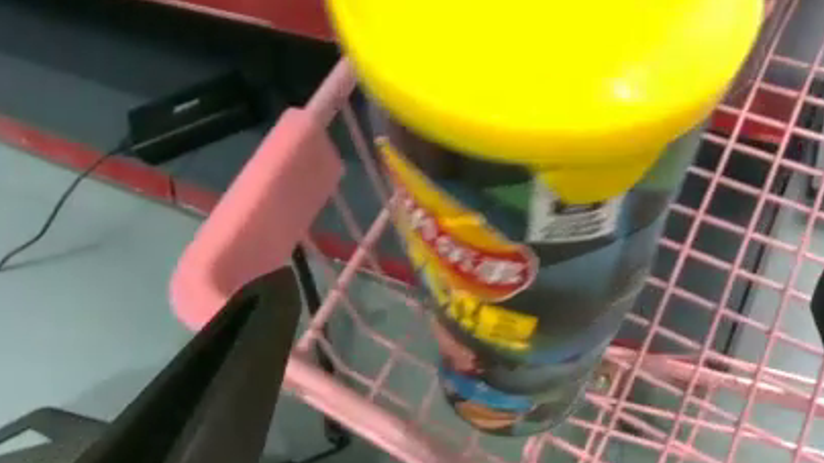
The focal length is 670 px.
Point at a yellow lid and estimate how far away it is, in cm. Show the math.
Position in the image: (551, 56)
Edge pixels: (351, 57), (743, 57)
Span in pixels = 743 − 351 = 392 px
Physical span ≈ 5.9 cm
Depth = focal length × physical span ÷ span in pixels = 670 × 5.9 ÷ 392 = 10.1 cm
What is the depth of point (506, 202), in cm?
11.4
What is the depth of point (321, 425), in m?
0.936
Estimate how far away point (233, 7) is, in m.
0.613
